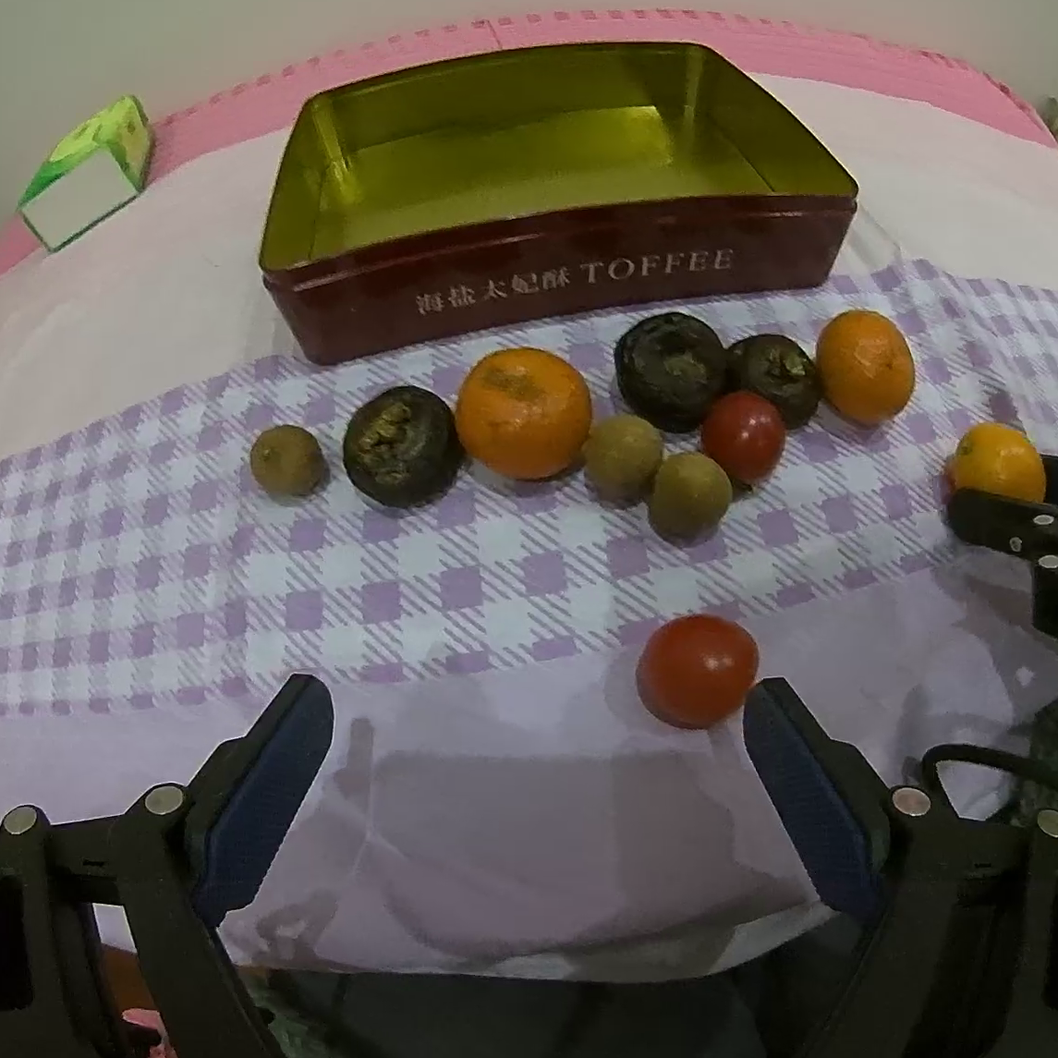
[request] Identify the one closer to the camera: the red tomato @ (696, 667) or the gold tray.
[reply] the red tomato
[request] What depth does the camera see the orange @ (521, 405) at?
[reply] 16.0cm
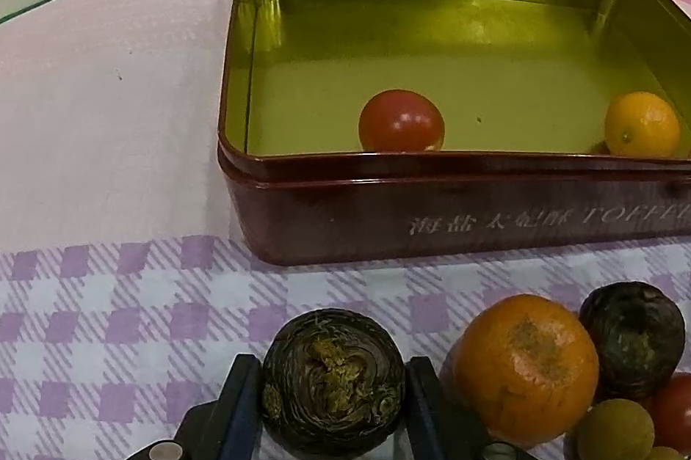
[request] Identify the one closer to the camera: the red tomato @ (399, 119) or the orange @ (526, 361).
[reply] the orange
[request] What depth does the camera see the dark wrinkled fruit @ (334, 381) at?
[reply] 10.3cm
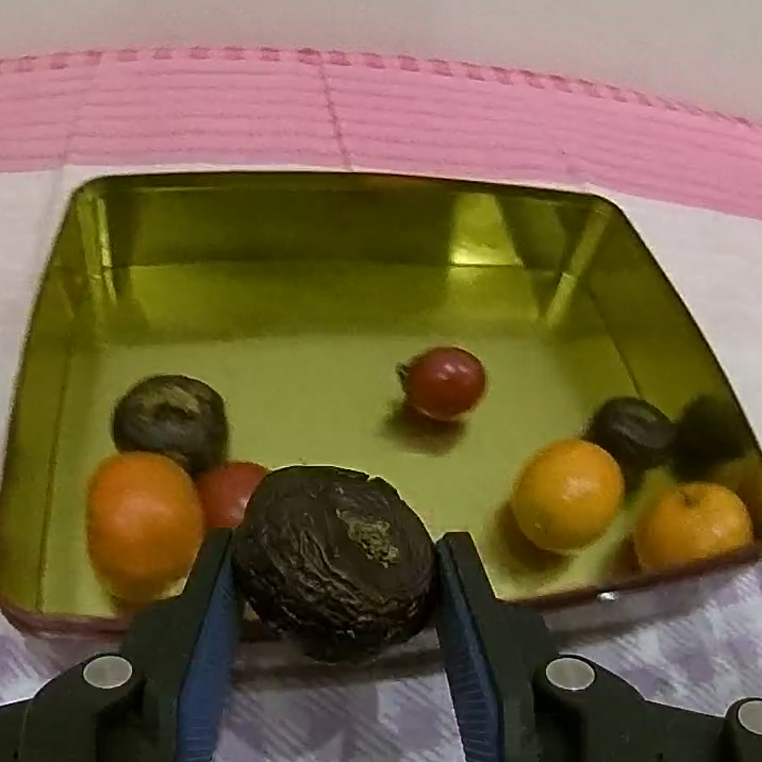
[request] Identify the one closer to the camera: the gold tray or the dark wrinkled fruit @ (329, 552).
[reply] the dark wrinkled fruit
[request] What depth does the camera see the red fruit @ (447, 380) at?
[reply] 22.7cm
